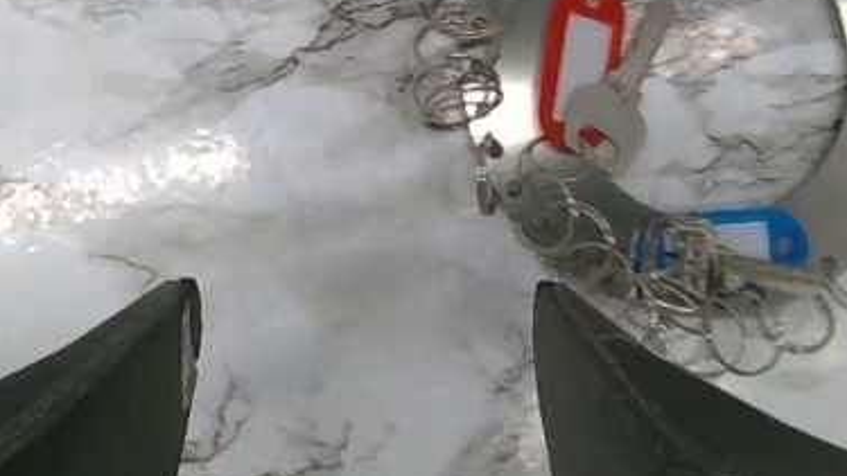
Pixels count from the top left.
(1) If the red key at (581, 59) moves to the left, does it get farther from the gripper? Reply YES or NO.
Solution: NO
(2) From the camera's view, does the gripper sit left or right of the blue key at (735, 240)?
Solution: left
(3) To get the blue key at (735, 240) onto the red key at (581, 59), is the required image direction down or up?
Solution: up
